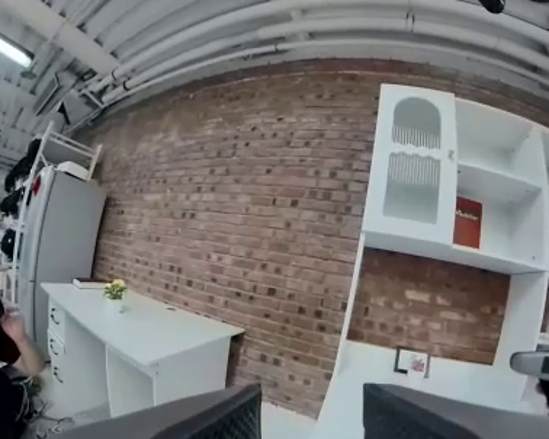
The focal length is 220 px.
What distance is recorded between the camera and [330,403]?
0.429m

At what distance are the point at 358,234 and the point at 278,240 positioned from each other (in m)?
0.408

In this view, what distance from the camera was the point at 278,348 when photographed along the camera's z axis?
988mm

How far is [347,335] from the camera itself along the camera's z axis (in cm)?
88.0

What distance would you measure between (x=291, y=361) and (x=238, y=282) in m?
0.503

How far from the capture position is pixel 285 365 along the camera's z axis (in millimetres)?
947

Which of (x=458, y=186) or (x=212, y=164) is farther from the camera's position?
(x=212, y=164)

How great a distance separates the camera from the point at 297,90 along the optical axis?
1.419m

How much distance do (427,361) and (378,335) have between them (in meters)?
0.252

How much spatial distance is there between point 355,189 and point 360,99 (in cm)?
60.2

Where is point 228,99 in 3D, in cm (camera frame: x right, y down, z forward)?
(-35.2, -89.5, 163.6)

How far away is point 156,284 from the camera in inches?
55.88

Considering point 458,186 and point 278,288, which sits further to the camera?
point 278,288

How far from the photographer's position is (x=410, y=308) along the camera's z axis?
808mm

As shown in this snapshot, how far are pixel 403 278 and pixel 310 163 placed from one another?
2.514 ft

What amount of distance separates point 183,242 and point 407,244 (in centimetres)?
127.2

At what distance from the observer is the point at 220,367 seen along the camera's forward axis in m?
0.920

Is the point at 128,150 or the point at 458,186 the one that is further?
the point at 128,150

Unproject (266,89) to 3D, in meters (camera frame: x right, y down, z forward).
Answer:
(-0.077, -0.915, 1.526)

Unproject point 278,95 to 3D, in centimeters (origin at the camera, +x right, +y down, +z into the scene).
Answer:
(0.4, -83.7, 146.4)

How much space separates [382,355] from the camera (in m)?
0.727

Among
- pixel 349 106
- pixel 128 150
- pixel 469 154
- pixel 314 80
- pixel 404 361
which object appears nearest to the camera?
pixel 404 361

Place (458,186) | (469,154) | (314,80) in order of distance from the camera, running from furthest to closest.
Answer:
1. (314,80)
2. (469,154)
3. (458,186)
